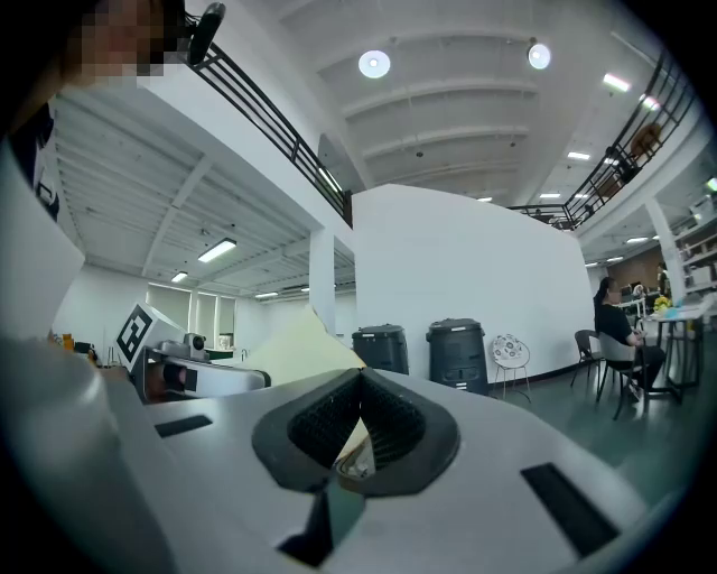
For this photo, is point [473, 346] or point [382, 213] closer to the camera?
point [473, 346]
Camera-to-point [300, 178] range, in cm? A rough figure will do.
179 cm
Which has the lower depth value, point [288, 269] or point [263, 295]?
point [288, 269]
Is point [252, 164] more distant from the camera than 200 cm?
no
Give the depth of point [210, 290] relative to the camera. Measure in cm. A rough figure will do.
495 cm
